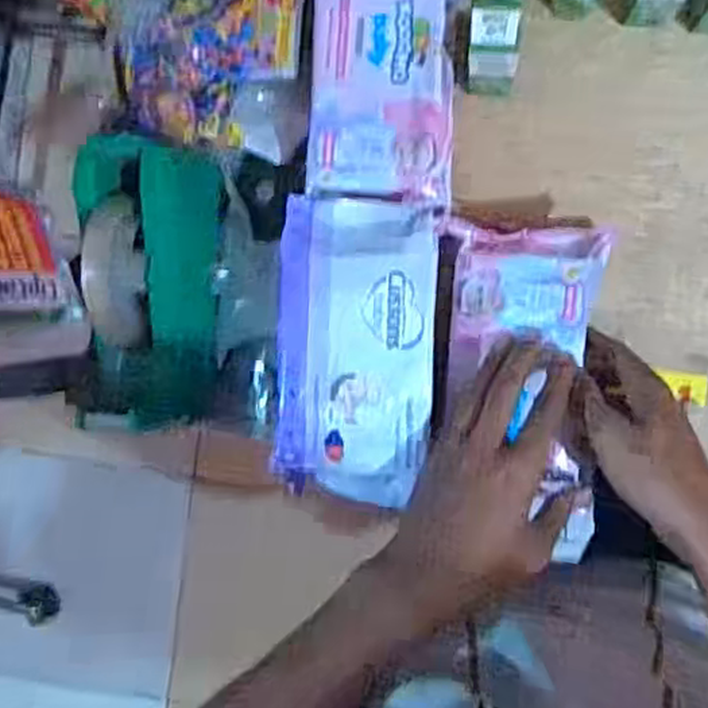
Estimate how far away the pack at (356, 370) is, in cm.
52.6
